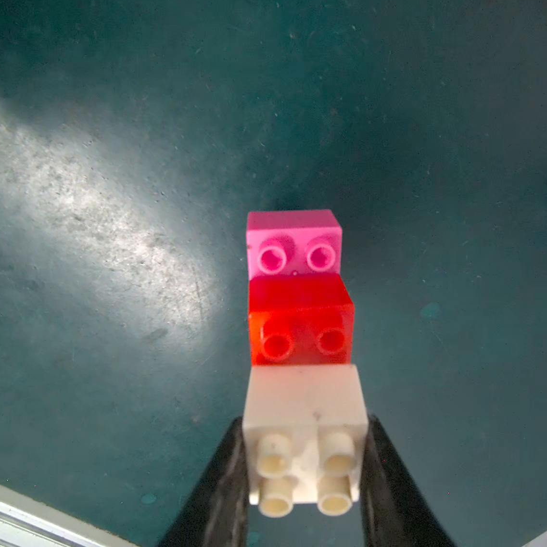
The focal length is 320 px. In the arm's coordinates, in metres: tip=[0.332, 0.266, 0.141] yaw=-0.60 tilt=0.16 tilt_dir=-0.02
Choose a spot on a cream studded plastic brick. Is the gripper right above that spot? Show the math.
Cream studded plastic brick: pixel (305, 410)
Spot straight below the gripper: (297, 437)
Error right in the picture ≈ 0.002 m
Error up in the picture ≈ 0.013 m
Picture right, in the arm's axes = (cos(yaw), sin(yaw)) = (cos(-0.60), sin(-0.60)) = (0.825, -0.565)
Picture up, in the arm's axes = (-sin(yaw), cos(yaw)) = (0.565, 0.825)
Move = error right × picture right + error up × picture up = 0.002 × (0.825, -0.565) + 0.013 × (0.565, 0.825) = (0.009, 0.010) m
New position = tip + move = (0.332, 0.266) + (0.009, 0.010) = (0.341, 0.276) m
Length of the move = √(0.009² + 0.010²) = 0.013 m
Lined up (within 0.02 m)? 0.013 < 0.02, so yes
